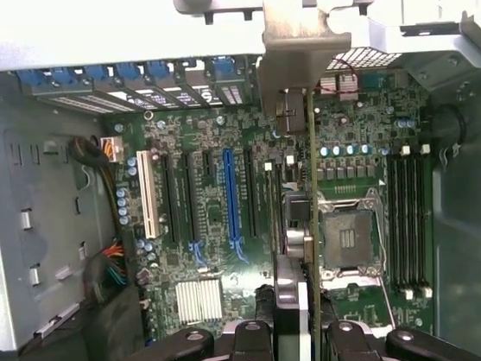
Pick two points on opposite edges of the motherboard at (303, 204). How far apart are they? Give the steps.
Real size ~ 31.7 cm
Edge pixels: (118, 209), (430, 201)
Apparent size = sqrt((430 - 118)**2 + (209 - 201)**2) = 312 px
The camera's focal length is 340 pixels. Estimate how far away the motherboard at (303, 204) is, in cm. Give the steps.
Distance from the camera = focal length * real size / apparent size = 340 * 31.7 / 312 = 34.5 cm
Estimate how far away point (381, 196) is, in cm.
35.0
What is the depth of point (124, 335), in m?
0.294
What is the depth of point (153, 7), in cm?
34.2
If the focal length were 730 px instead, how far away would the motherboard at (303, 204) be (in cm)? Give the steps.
Distance from the camera = focal length * real size / apparent size = 730 * 31.7 / 312 = 74.2 cm
